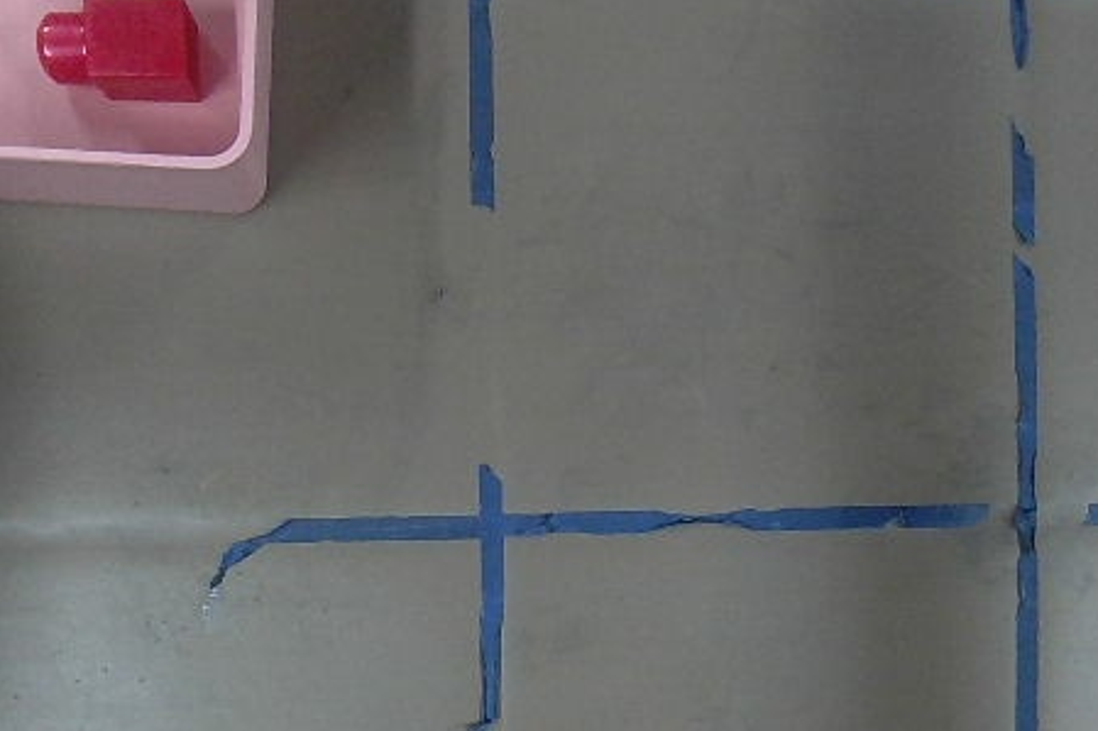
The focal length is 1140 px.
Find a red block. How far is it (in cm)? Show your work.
Location: (133, 47)
Opposite edges: (37, 44), (198, 50)
Apparent size = sqrt((198 - 37)**2 + (50 - 44)**2) = 161 px
Physical size ~ 6.1 cm
Distance = focal length * physical size / apparent size = 1140 * 6.1 / 161 = 43.2 cm
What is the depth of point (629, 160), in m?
0.485
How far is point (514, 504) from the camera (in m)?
0.486
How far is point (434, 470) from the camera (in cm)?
48.3
